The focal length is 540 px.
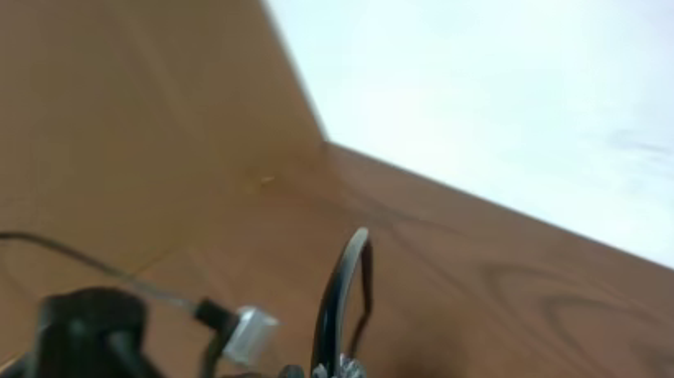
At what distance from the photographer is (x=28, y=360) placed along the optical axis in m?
0.319

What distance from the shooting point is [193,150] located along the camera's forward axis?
94.5cm

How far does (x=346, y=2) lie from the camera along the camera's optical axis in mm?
754

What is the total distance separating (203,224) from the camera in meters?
0.993

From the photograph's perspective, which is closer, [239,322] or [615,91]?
[239,322]

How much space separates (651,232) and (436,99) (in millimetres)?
296

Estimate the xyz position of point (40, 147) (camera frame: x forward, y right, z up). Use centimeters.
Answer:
(81.3, -46.4, 6.6)

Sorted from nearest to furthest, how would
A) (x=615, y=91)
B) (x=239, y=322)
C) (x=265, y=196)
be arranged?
1. (x=239, y=322)
2. (x=615, y=91)
3. (x=265, y=196)

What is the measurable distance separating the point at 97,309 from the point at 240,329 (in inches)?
4.01

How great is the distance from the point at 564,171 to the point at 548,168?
0.85 inches

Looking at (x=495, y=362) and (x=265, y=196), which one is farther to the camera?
(x=265, y=196)

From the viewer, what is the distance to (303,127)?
1044mm

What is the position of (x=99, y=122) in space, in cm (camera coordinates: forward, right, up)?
(84.8, -38.3, 10.7)

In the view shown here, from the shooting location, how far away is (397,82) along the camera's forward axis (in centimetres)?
76.0

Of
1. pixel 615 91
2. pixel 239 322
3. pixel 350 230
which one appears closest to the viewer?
pixel 239 322

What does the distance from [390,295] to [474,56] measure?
0.295 metres

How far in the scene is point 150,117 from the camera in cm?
88.7

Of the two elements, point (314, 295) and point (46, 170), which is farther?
point (46, 170)

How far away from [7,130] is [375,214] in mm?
570

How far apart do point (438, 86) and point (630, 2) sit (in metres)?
0.276

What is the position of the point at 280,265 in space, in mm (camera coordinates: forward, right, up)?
(798, -86, -116)

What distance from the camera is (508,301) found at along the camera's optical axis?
585 mm

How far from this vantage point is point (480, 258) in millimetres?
656
